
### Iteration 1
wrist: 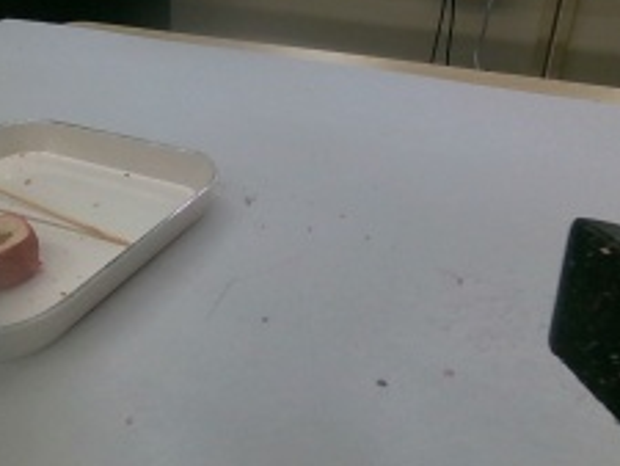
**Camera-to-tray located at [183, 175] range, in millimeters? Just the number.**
292

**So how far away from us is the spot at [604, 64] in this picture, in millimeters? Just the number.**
1380

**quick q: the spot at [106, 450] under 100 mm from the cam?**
No.


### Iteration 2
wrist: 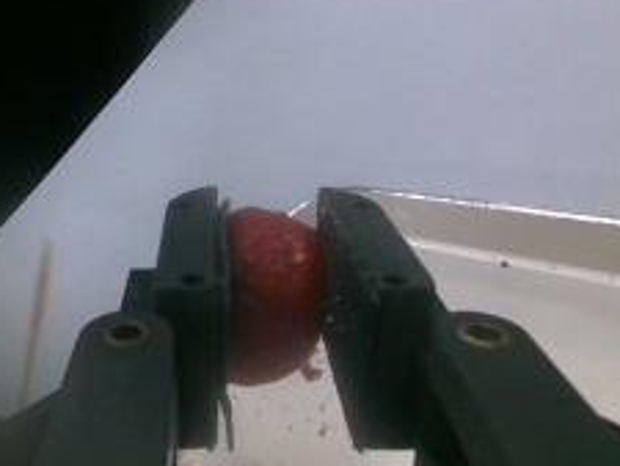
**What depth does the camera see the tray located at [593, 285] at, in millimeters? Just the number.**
188

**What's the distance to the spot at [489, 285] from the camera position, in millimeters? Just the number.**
205

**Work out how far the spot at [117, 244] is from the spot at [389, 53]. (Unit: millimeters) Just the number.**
191


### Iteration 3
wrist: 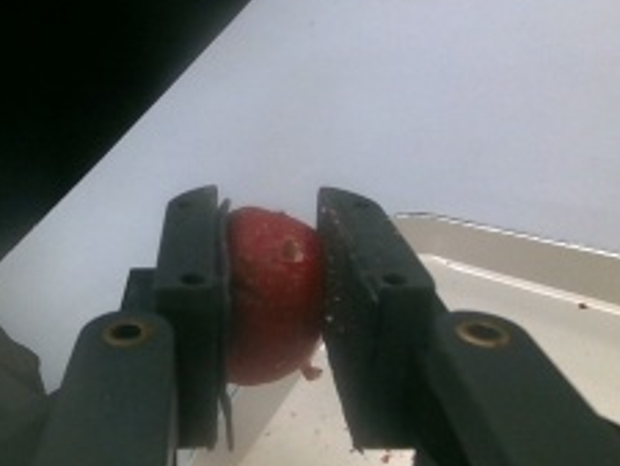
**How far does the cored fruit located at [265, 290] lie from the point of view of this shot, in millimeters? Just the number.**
94

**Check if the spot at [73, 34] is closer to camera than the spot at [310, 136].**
No.

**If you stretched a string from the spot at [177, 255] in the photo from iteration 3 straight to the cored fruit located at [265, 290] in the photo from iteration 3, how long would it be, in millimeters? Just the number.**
18

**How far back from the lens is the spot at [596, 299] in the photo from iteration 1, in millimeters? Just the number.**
84

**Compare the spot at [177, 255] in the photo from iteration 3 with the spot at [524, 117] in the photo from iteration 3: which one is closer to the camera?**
spot at [177, 255] in the photo from iteration 3

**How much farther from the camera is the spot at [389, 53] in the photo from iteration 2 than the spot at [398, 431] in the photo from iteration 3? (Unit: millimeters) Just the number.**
236

